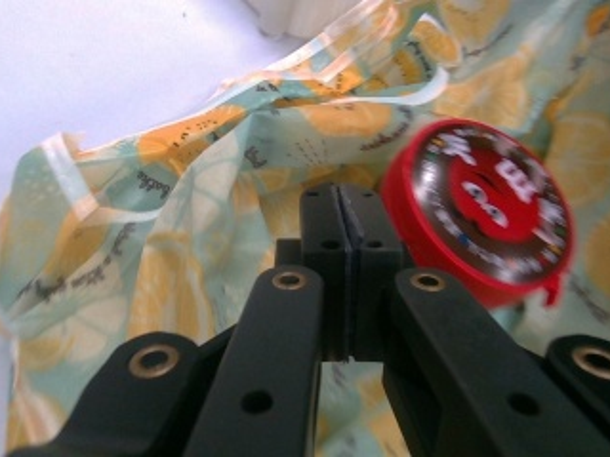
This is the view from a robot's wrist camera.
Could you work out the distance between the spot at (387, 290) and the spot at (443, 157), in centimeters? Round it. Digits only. 7
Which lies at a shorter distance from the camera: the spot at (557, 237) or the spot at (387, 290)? spot at (387, 290)
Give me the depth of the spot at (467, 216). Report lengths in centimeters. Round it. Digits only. 12
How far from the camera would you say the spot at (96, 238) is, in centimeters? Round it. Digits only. 14
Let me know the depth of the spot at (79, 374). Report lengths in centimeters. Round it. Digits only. 12
